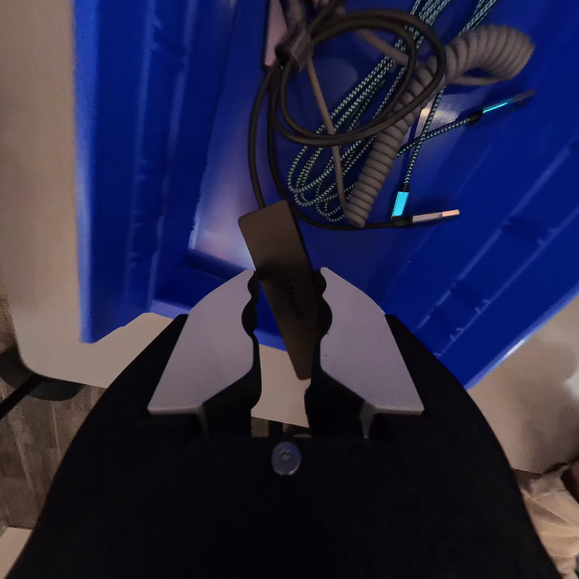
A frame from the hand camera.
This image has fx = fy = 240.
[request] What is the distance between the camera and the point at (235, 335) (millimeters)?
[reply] 83 millimetres
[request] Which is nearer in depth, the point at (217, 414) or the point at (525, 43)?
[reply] The point at (217, 414)
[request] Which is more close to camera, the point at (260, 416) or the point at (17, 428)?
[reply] The point at (260, 416)
